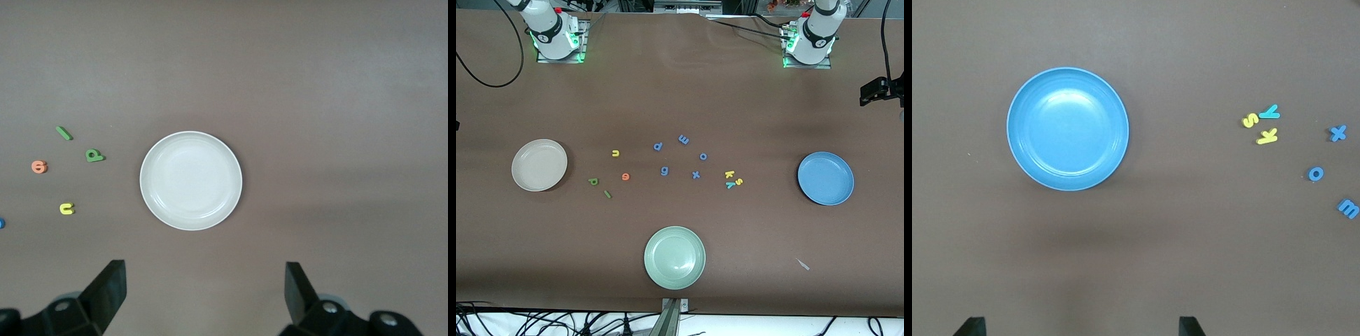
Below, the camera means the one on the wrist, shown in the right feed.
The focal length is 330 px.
In the left-right direction, the blue plate at 1068,129 is displaced from the claw by 5 centimetres left.
In the wrist camera image, the vertical offset of the blue plate at 1068,129 from the gripper's pointing line is 15 centimetres up.
The gripper's remaining advance to be level with the blue plate at 1068,129 is 39 centimetres.
